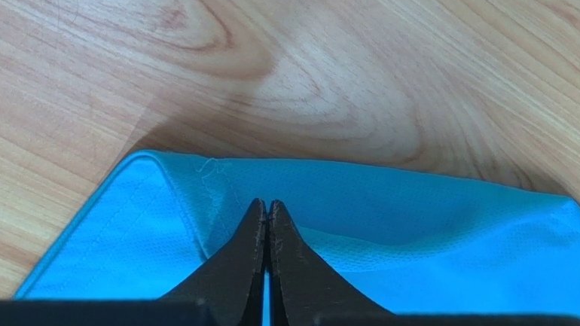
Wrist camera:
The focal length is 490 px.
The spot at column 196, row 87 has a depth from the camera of 165 millimeters.
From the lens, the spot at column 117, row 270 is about 200 millimeters away.
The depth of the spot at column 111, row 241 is 192 millimeters.
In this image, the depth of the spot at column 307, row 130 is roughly 180 millimeters.
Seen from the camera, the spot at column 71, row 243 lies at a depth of 190 millimeters.
